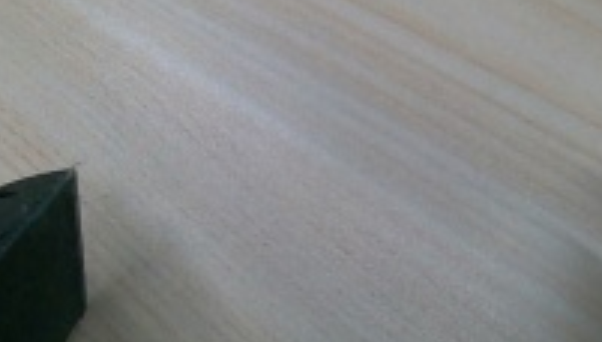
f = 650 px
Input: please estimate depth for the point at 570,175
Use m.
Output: ~0.114 m
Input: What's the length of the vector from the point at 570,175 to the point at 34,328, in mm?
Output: ~89 mm
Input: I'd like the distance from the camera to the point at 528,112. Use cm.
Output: ~12.0 cm
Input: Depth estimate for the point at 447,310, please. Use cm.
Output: ~10.3 cm
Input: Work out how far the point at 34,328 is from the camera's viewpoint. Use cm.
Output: ~7.3 cm
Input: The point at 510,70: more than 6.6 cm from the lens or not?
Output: Yes
